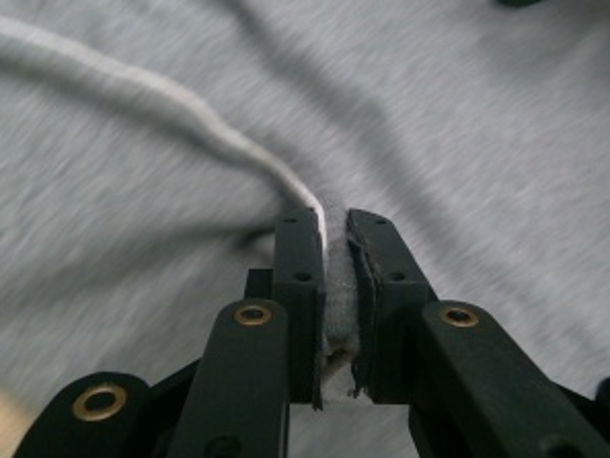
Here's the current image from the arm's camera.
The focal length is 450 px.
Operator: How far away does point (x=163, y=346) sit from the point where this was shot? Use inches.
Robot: 3.7 in.
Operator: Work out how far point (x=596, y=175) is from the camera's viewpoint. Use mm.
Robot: 198 mm.
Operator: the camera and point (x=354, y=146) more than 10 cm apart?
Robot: Yes.
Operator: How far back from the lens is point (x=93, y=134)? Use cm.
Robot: 10.4 cm.
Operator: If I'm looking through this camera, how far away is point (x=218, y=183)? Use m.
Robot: 0.115 m.
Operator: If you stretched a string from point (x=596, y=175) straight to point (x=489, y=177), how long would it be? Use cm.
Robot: 5.7 cm.
